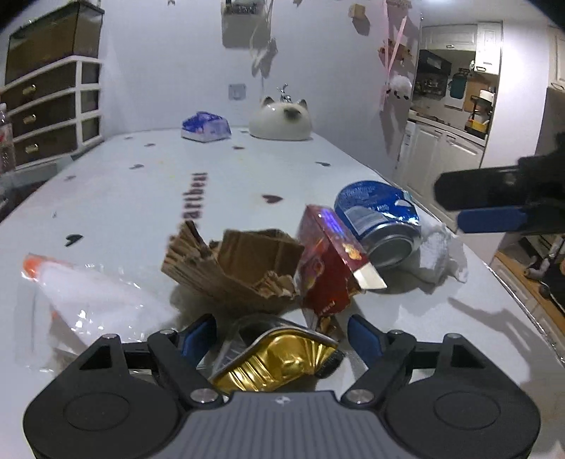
> Point to a white table.
(116, 198)
> Do you see a blue tissue pack anywhere?
yes
> At which pixel can you see a white tissue, and how far away, in centimetres?
(440, 254), 20.8 centimetres
> Please determine how far apart the point at (212, 309) and the point at (286, 214) are. Use centimetres. Tell me briefly.
A string stretched from the point at (212, 309) to the point at (286, 214) would measure 16.8 centimetres.
